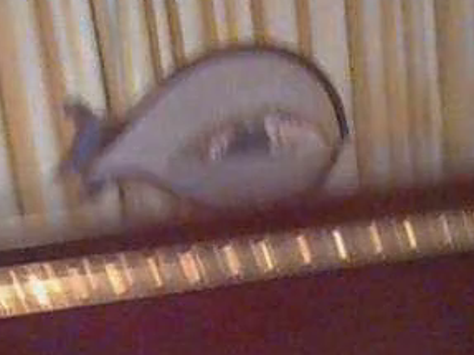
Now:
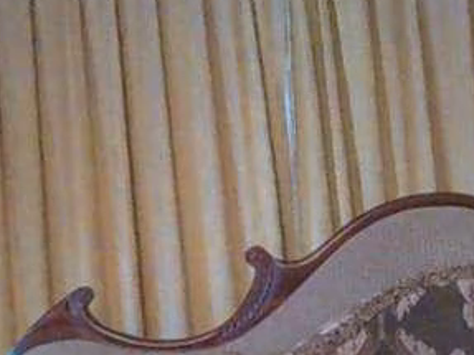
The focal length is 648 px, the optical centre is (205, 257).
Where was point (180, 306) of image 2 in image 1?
[5, 170]
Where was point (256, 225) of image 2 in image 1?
[79, 83]
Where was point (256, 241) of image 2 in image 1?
[80, 101]
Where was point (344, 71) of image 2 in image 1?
out of view
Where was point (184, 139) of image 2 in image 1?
out of view
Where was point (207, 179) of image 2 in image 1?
[23, 33]
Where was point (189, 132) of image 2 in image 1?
out of view
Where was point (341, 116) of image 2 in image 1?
out of view
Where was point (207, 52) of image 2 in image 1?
out of view
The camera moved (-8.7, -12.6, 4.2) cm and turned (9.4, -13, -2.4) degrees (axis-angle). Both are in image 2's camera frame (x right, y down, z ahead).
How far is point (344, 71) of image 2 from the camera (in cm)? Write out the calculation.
In image 1: out of view, so can't triangulate
Depth ≈ 241.8 cm
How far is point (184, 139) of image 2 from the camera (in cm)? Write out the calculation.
In image 1: out of view, so can't triangulate
Depth ≈ 247.9 cm
